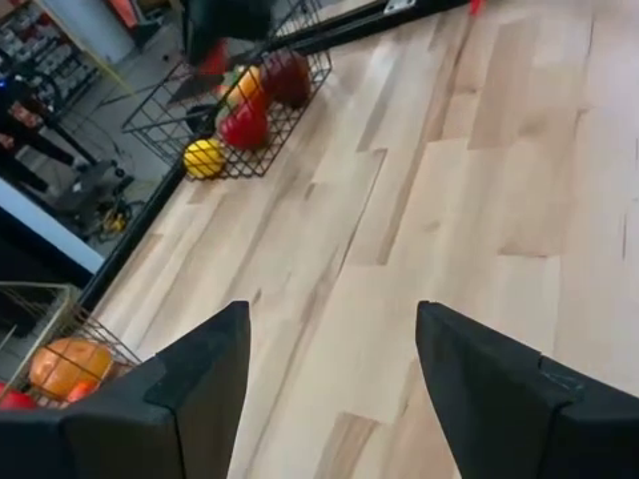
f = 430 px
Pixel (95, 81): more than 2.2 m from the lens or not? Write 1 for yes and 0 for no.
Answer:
1
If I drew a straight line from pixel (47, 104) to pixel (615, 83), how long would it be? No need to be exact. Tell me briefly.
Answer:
3.75 m or so.
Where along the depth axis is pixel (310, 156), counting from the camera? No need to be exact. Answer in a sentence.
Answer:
It's about 0.55 m away.
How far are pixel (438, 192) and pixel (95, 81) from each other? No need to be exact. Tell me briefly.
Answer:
6.18 m or so.
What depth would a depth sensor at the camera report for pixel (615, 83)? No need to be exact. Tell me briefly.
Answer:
0.39 m or so.
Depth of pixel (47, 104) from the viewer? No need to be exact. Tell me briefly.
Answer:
Approximately 3.17 m.
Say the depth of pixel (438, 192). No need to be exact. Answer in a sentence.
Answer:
It's roughly 0.40 m from the lens.
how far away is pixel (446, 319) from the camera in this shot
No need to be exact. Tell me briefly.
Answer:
Roughly 0.09 m.
